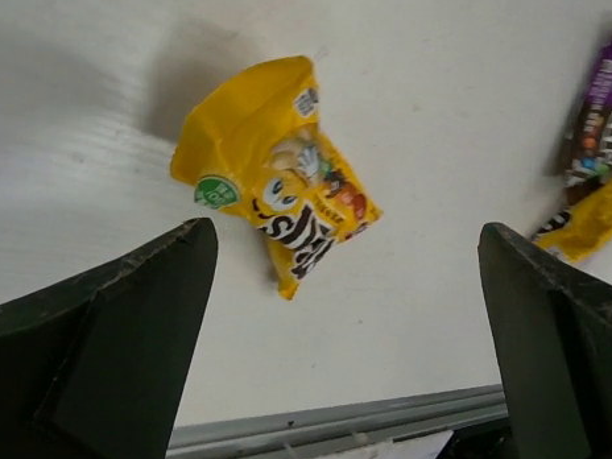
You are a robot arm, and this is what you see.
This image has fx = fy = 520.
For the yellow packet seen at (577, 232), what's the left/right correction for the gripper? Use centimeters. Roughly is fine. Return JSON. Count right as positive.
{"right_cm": 16}
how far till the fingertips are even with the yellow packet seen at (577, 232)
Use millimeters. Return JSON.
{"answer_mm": 127}
